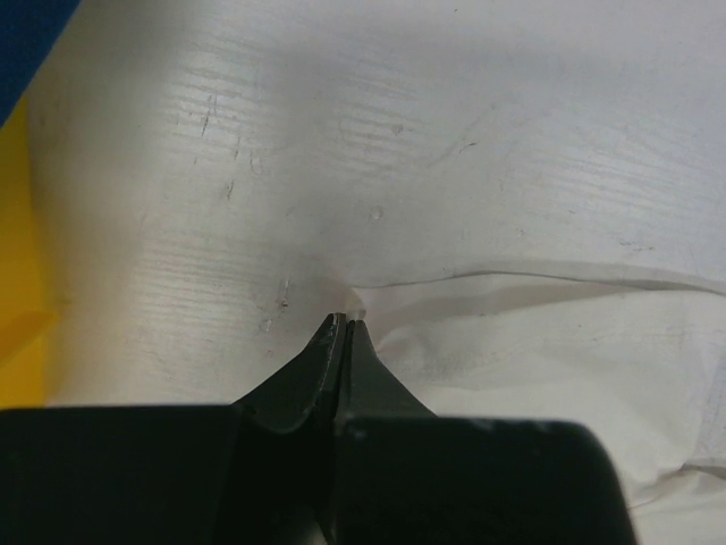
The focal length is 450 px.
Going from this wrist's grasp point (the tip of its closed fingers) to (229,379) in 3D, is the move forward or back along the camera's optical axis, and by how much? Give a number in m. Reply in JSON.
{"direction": "forward", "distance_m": 0.024}

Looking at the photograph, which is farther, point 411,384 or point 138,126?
point 411,384

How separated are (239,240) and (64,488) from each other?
13.1cm

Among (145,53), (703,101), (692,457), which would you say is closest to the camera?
(145,53)

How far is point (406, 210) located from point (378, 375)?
0.080 m

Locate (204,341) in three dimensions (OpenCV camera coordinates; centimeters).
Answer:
(-5.8, 2.4, 16.7)

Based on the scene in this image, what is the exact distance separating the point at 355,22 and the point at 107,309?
0.128 metres

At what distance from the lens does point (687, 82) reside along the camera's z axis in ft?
0.515

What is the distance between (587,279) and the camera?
17.8 cm

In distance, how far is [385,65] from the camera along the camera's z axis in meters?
0.143

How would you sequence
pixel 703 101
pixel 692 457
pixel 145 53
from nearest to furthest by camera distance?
pixel 145 53, pixel 703 101, pixel 692 457

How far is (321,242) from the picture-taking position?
0.524 ft

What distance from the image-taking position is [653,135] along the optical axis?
16.2 centimetres

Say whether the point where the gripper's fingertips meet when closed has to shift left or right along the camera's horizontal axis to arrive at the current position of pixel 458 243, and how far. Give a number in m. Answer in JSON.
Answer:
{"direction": "right", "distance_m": 0.042}

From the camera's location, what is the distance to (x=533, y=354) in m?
0.187

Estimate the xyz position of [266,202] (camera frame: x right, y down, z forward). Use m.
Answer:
(-0.032, -0.026, 0.153)

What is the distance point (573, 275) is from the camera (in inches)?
6.97

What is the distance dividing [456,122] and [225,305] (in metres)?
0.104

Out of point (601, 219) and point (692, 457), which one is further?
point (692, 457)

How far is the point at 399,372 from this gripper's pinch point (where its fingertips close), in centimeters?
4.5

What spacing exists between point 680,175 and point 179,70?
182 millimetres

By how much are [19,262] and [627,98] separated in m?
0.212

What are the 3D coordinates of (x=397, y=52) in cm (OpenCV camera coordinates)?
(1.2, -7.2, 14.2)

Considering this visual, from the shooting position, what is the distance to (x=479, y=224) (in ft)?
0.541

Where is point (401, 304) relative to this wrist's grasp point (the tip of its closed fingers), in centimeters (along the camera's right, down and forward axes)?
(2.0, -0.7, 2.3)

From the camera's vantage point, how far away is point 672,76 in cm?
15.5
